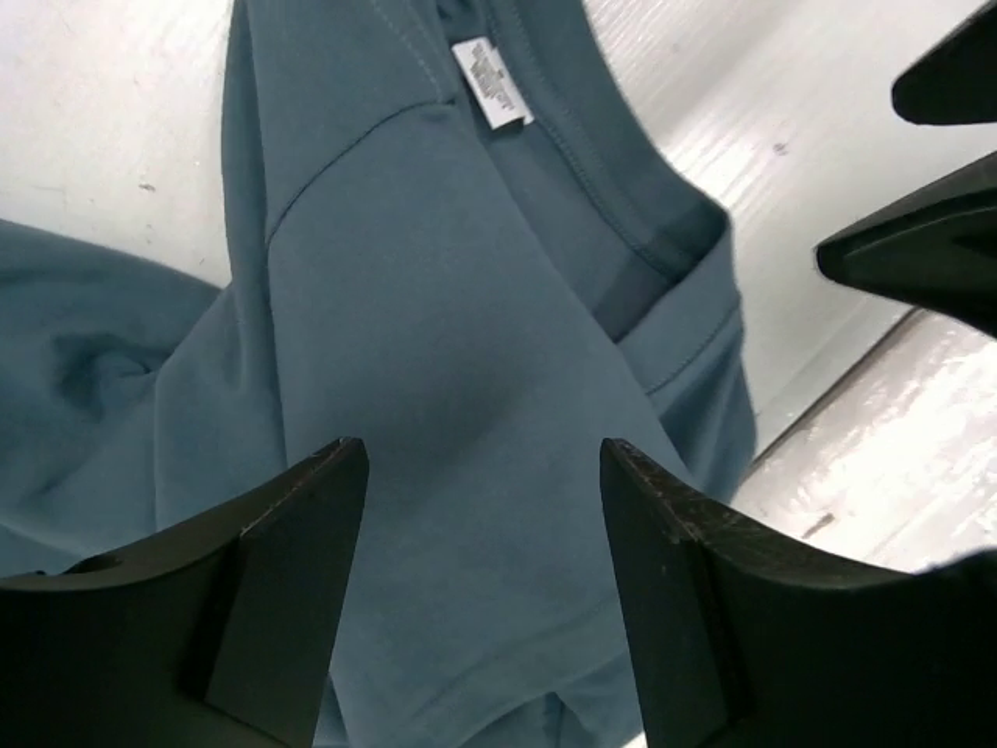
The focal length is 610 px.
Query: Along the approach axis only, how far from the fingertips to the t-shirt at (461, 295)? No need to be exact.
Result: Around 5 centimetres
